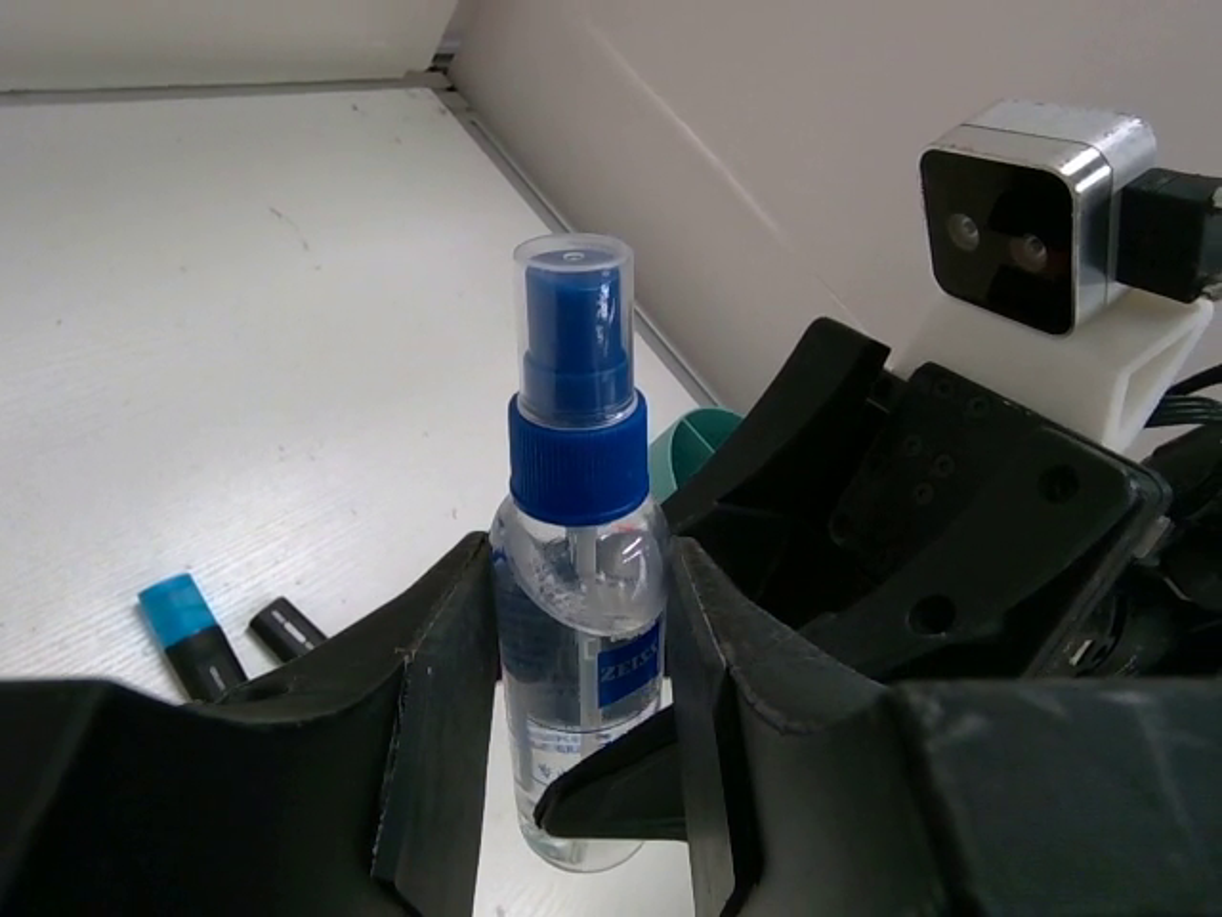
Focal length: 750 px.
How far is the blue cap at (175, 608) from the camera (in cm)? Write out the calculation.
True size: about 3.0 cm
Edges: (163, 582), (188, 636)
Size in the image = sqrt((188 - 163)^2 + (636 - 582)^2) = 60 px
Distance from the camera = focal length * true size / size in the image = 750 * 3.0 / 60 = 37.5 cm
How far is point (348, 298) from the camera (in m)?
0.554
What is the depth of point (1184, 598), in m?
0.207
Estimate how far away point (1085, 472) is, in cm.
13.6
